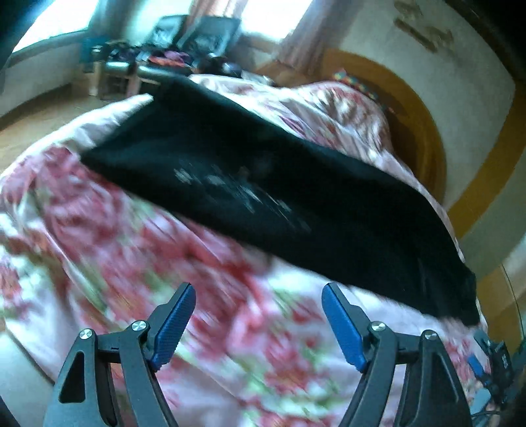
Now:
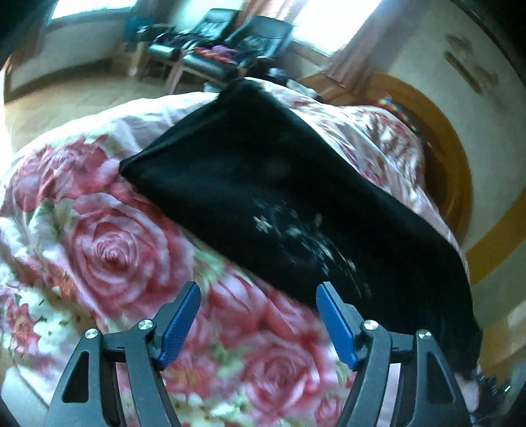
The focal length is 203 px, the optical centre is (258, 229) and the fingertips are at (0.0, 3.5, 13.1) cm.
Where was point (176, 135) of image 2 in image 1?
[121, 130]
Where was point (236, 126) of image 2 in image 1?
[170, 114]
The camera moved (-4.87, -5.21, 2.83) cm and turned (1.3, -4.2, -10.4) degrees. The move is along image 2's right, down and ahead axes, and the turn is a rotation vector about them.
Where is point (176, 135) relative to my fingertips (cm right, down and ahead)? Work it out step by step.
In image 1: (121, 130)
Lens distortion: too large to triangulate
Estimated depth ≈ 15.9 cm
Right of the camera ≈ -7.5 cm
Down from the camera ≈ -8.6 cm
From the fingertips = (right, down, depth) - fingertips = (-7.5, -8.6, 15.9) - (0.0, 3.5, 13.1) = (-7.5, -12.1, 2.8) cm
If I closed now, would that point be between the fingertips? no
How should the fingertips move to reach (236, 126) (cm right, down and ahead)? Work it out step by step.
In image 1: (170, 114)
Lens distortion: too large to triangulate
Estimated depth ≈ 20.3 cm
Right of the camera ≈ -2.5 cm
Down from the camera ≈ -11.5 cm
From the fingertips = (right, down, depth) - fingertips = (-2.5, -11.5, 20.3) - (0.0, 3.5, 13.1) = (-2.5, -15.0, 7.2) cm
If I closed now, would that point be between the fingertips? no
